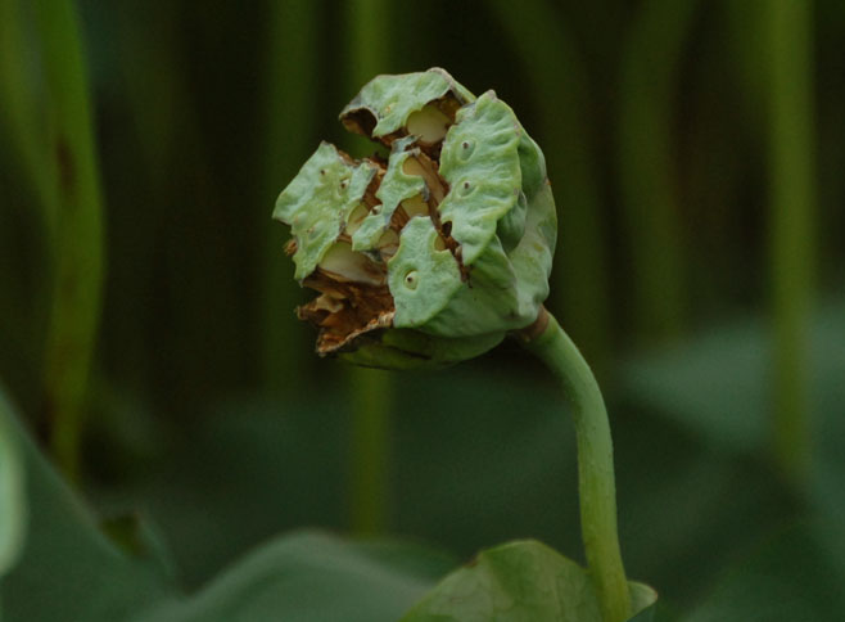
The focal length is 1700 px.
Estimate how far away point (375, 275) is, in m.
0.534
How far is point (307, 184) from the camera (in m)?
0.550
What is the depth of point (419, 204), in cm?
52.5
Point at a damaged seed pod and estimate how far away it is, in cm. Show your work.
Location: (423, 228)
Endpoints: (379, 366), (464, 89)
Size in pixels = sqrt((464 - 379)^2 + (366 - 89)^2) = 290 px
Actual size ≈ 9.0 cm
Distance = focal length * actual size / size in pixels = 1700 * 9.0 / 290 = 52.8 cm
